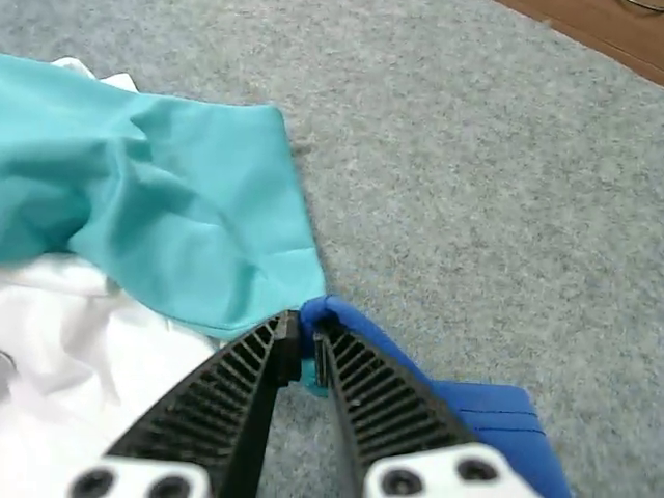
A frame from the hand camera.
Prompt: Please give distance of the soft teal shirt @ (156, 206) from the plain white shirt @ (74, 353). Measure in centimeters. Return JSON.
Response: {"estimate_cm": 6.2}

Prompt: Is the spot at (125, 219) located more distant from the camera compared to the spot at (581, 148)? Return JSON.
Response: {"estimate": false}

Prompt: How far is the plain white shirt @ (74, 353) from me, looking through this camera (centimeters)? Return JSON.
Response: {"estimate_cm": 16.9}

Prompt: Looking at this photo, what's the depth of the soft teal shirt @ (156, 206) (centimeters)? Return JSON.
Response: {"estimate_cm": 19.0}

